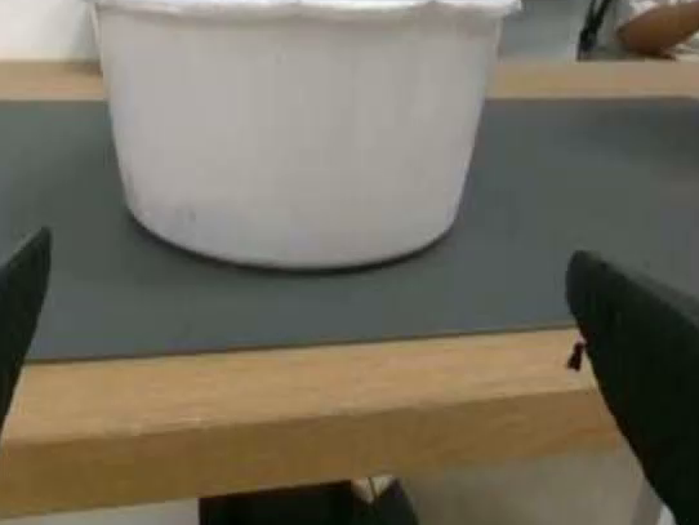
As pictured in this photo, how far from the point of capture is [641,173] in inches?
19.13

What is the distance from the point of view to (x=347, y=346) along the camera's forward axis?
26.5 cm

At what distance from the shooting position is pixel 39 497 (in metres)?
0.204

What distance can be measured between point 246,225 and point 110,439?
0.352ft

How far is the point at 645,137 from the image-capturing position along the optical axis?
58.2 cm

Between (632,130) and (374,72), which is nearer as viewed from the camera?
(374,72)

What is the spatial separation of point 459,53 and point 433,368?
11.0cm

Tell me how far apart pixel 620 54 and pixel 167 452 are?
87.93 inches

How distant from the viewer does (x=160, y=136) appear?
0.279 metres

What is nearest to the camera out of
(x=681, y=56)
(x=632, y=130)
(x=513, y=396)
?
(x=513, y=396)

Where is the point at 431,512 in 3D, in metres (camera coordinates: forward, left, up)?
(1.450, -0.182, -0.423)

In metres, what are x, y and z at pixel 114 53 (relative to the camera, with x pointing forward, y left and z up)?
(0.278, 0.108, 0.073)

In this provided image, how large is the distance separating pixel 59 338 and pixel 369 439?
5.06 inches

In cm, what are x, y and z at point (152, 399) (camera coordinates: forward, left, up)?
(22.5, 7.2, -3.8)

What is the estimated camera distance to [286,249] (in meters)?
0.299

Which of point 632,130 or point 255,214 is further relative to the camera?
point 632,130

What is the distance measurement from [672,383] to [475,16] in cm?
21.2

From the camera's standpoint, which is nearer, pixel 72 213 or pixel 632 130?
pixel 72 213

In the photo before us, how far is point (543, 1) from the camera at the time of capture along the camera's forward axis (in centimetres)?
350.7

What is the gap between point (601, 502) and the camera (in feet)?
5.066

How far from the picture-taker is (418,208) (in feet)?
1.042

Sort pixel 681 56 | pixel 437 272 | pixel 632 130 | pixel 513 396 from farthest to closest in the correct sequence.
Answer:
1. pixel 681 56
2. pixel 632 130
3. pixel 437 272
4. pixel 513 396
